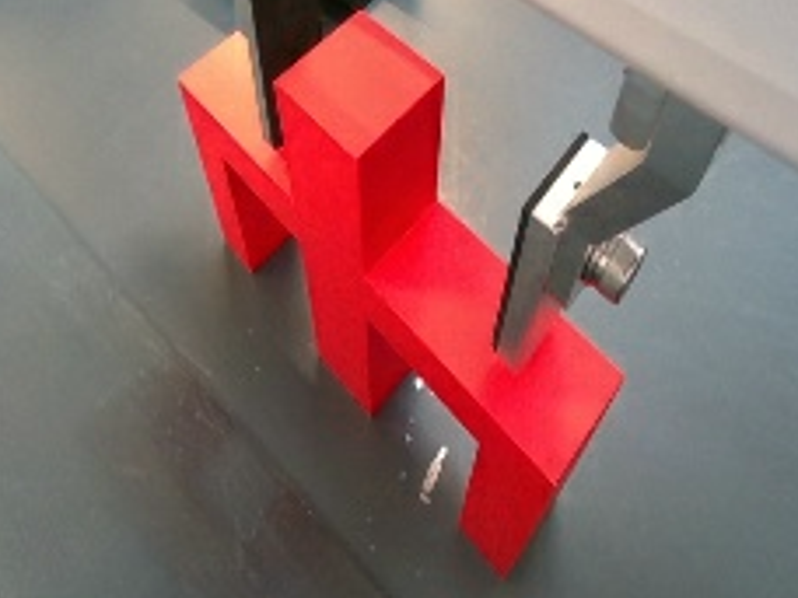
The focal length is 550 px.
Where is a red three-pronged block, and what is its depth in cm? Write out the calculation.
Location: (397, 285)
Endpoints: (234, 37), (577, 457)
Span in pixels = √((577 − 234)² + (457 − 37)²) = 542 px
Real span ≈ 15.3 cm
Depth = focal length × real span / span in pixels = 550 × 15.3 / 542 = 15.5 cm
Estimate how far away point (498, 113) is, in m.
0.270
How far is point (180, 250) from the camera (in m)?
0.245
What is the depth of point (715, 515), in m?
0.185
